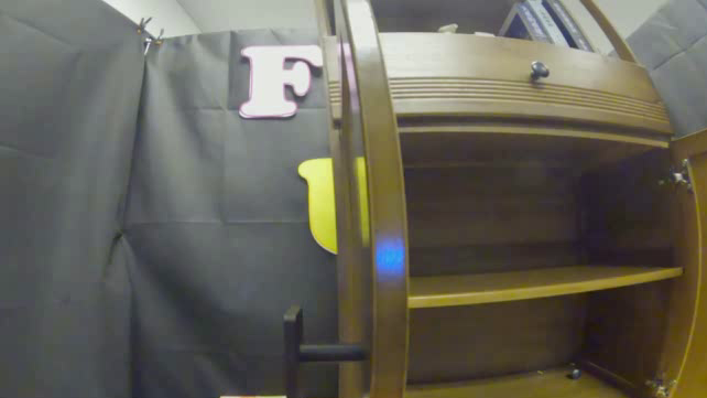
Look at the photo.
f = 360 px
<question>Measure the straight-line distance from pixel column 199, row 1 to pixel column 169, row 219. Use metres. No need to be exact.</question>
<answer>1.96 meters.</answer>
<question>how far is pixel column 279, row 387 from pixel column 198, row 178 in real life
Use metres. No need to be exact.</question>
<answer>0.77 meters.</answer>
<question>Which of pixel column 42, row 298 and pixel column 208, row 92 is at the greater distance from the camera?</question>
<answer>Pixel column 208, row 92.</answer>
